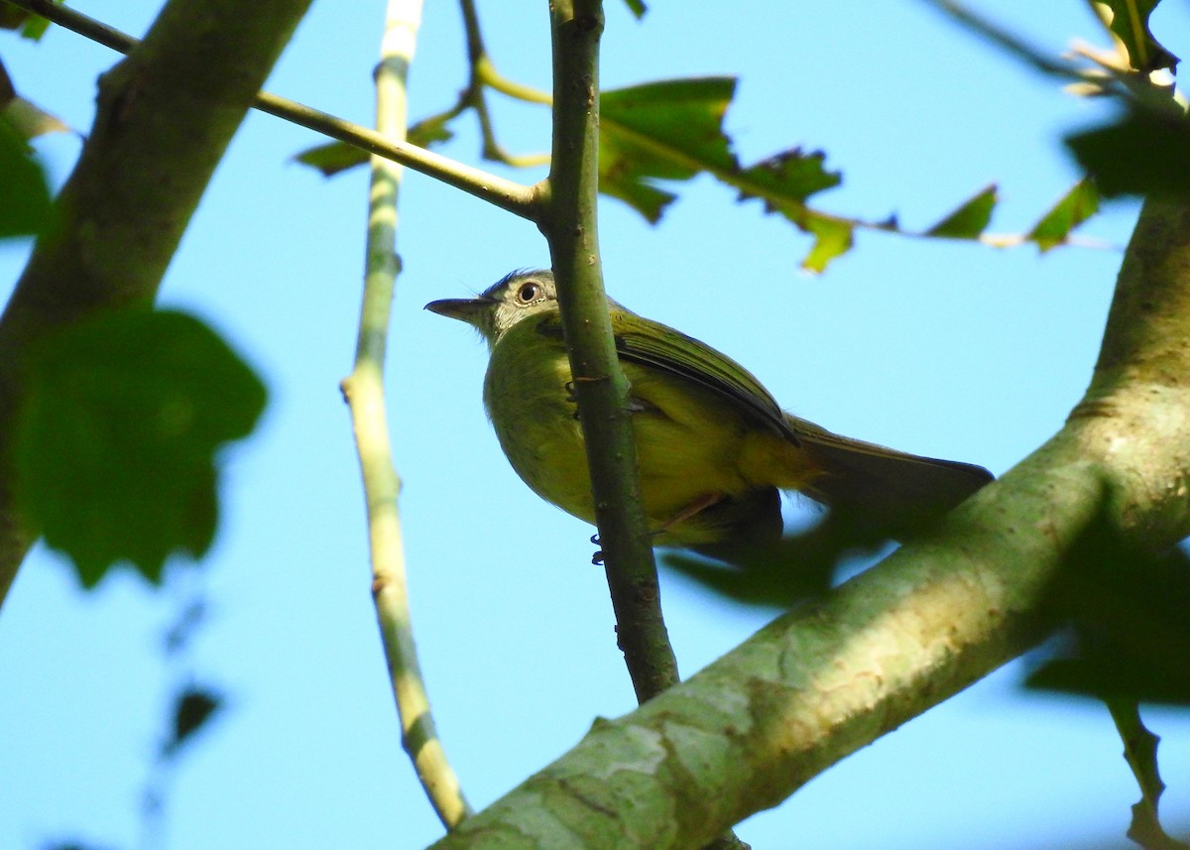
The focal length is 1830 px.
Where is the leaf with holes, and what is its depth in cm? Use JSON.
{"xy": [661, 138], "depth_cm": 45.6}
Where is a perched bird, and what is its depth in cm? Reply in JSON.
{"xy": [683, 432], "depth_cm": 40.6}
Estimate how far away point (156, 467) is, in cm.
18.3
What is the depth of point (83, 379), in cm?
18.2
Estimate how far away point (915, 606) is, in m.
0.24
